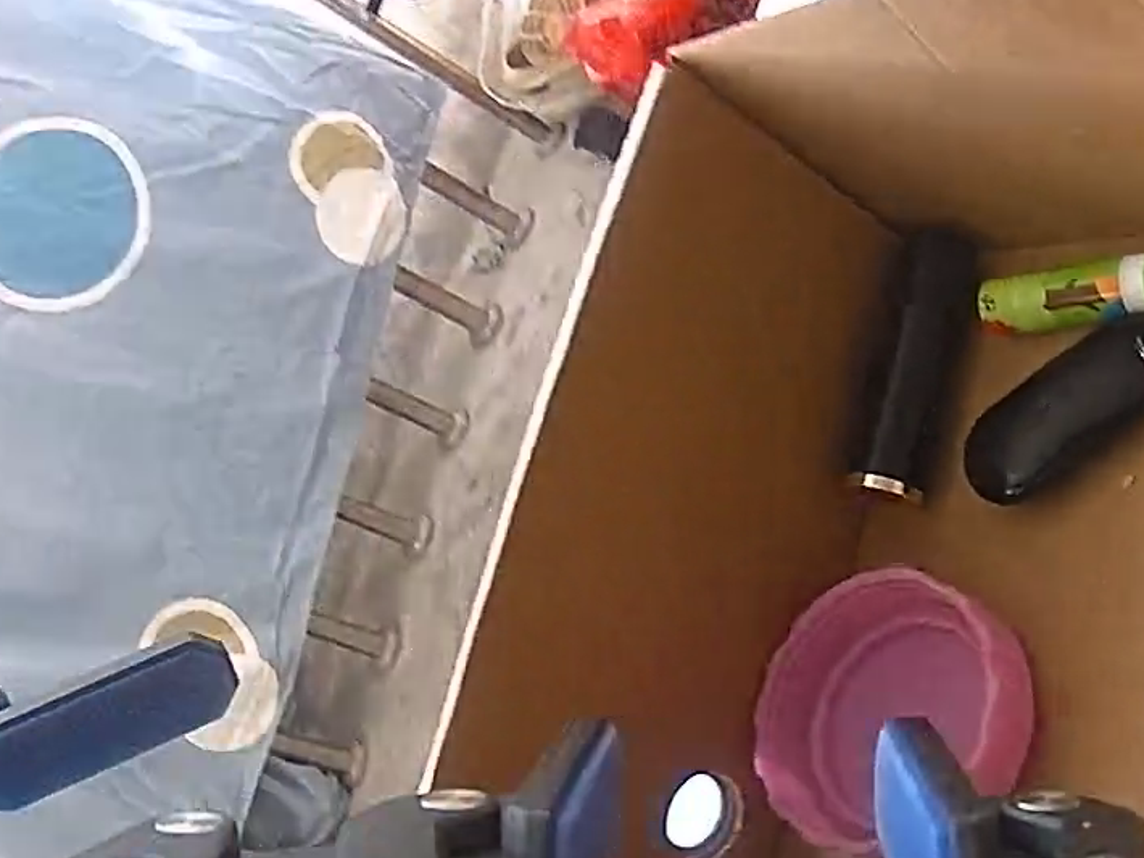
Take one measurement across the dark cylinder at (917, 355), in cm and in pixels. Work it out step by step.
Physical size ≈ 8.0 cm
Edges: (887, 496), (945, 229)
Size in the image = √((945 − 887)² + (496 − 229)²) = 273 px
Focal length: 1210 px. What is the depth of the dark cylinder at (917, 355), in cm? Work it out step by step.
Depth = focal length × physical size ÷ size in the image = 1210 × 8.0 ÷ 273 = 35.5 cm
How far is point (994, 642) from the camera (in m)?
0.282
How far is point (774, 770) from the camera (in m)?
0.311
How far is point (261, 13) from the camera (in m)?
1.302
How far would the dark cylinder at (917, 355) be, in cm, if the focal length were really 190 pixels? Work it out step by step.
Depth = focal length × physical size ÷ size in the image = 190 × 8.0 ÷ 273 = 5.6 cm
